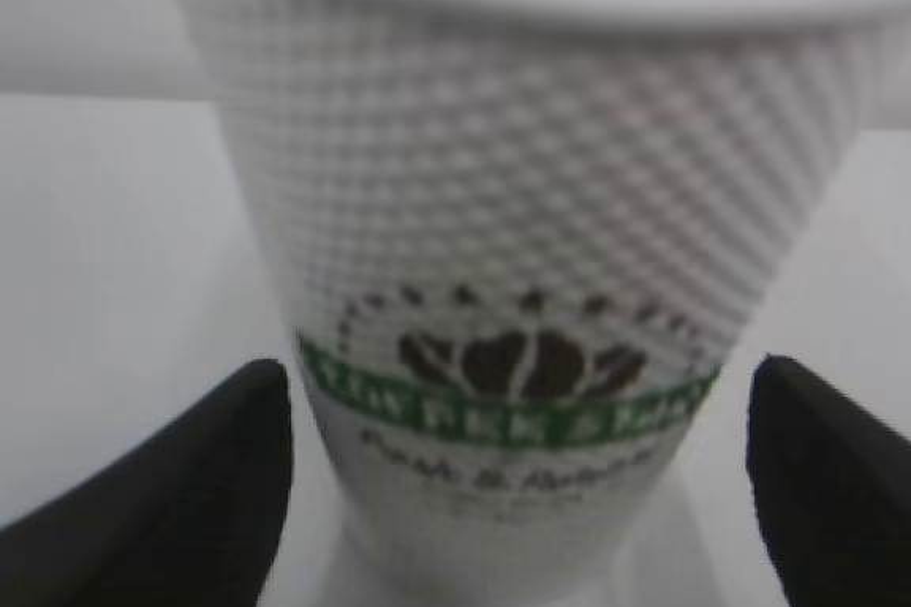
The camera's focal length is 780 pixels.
How far is the fingertip position from the paper cup at [540, 204], in cm? Answer in JSON.
Answer: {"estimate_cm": 6.4}
